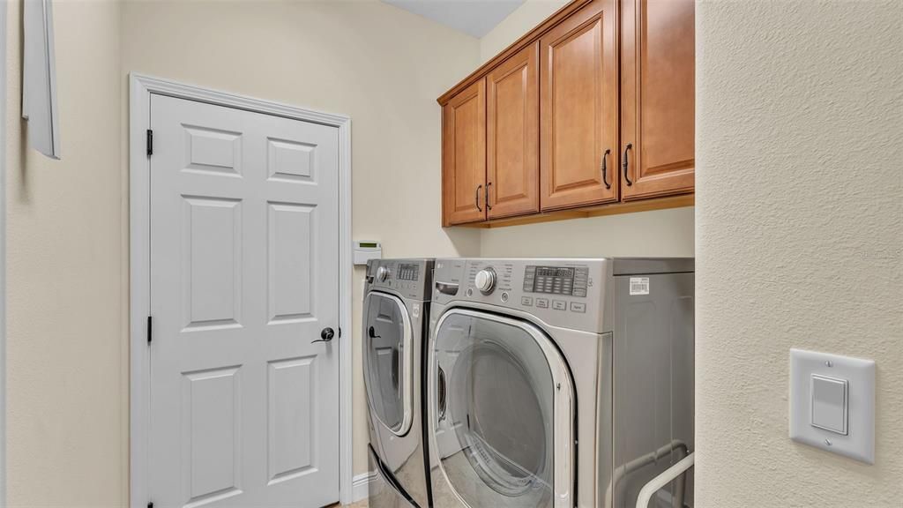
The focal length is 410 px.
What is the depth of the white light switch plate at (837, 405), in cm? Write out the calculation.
Edges: (832, 353), (832, 452)
Physical size ~ 11.1 cm
Size in pixels = 452 - 353 = 99 px
Depth = focal length * physical size / size in pixels = 410 * 11.1 / 99 = 46.0 cm
